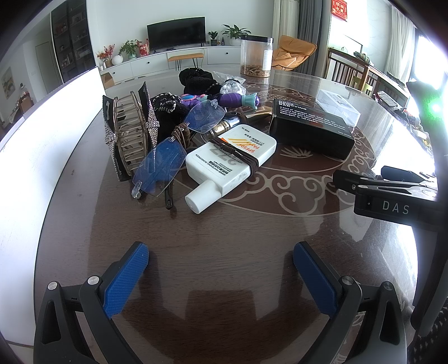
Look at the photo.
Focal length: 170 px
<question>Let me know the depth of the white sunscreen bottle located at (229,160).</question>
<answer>14.3 centimeters.</answer>
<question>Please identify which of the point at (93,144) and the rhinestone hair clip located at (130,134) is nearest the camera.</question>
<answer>The rhinestone hair clip located at (130,134), it seems.</answer>
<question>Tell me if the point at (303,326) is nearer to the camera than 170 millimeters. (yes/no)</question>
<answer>yes</answer>
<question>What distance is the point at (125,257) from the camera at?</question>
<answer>Depth: 8.4 centimeters.</answer>
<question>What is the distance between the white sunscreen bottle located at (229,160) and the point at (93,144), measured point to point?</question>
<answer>Close to 20.6 centimeters.</answer>
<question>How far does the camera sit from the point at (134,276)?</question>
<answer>About 8.4 centimeters.</answer>
